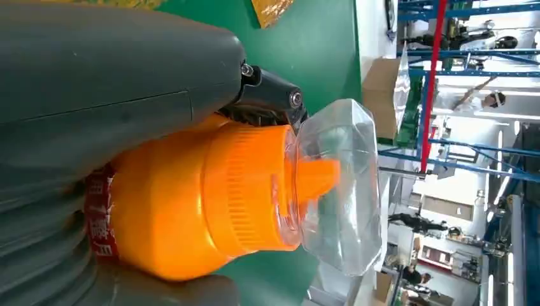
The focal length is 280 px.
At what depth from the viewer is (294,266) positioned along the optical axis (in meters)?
0.619

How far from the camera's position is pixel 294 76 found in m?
0.515
